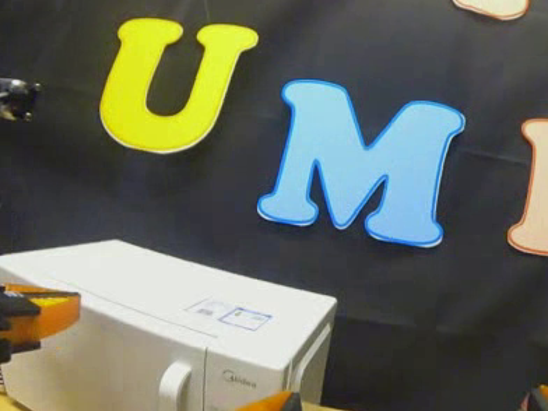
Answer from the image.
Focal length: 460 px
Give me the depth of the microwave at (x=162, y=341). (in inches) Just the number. 16.6
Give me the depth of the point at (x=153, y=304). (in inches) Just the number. 18.9
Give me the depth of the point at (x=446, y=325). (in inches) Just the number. 29.4
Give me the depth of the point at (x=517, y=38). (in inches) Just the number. 29.4
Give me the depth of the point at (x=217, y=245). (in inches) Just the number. 33.9
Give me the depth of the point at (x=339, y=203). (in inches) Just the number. 31.8
